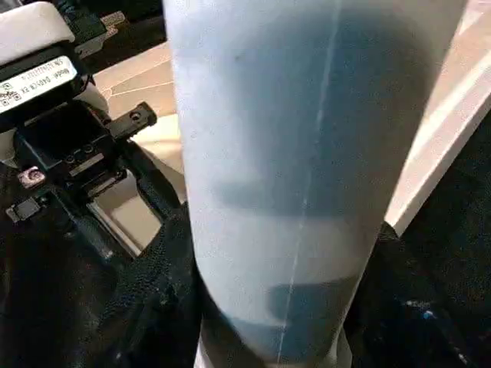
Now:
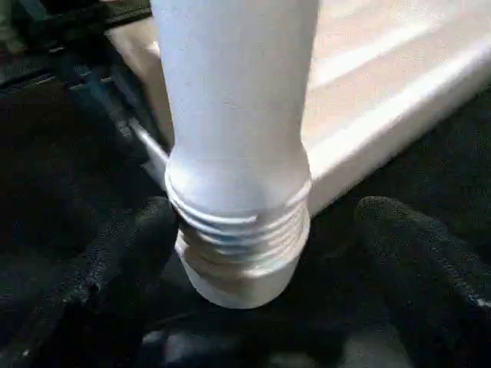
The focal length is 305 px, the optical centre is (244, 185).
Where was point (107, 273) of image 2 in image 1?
on the gripper
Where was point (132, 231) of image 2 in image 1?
on the gripper
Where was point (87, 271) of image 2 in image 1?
on the gripper
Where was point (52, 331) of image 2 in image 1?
on the gripper
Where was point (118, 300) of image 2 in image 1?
on the gripper
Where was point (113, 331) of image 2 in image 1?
on the gripper
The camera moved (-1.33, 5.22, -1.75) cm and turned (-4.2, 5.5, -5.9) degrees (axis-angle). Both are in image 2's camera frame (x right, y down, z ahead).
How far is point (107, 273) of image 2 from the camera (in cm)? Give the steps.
In image 1: it moves with the camera, so can't triangulate
Estimated depth ≈ 6.3 cm
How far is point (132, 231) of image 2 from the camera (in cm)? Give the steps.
In image 1: it moves with the camera, so can't triangulate
Estimated depth ≈ 7.2 cm
